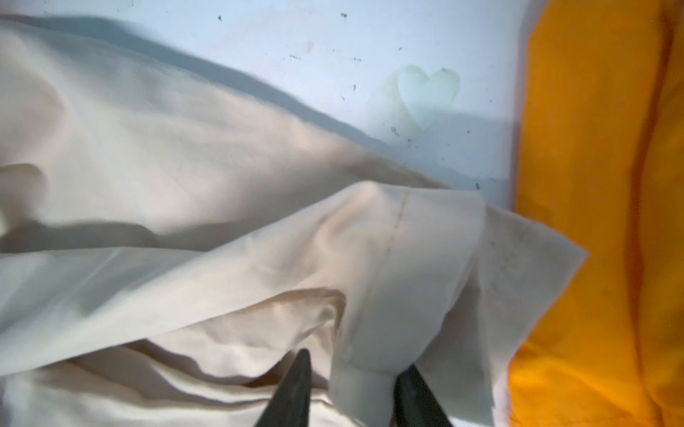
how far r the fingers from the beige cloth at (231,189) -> I'd put it at 0.093 metres.
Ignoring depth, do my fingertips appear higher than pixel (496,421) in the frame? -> Yes.
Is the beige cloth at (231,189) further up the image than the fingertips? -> Yes.
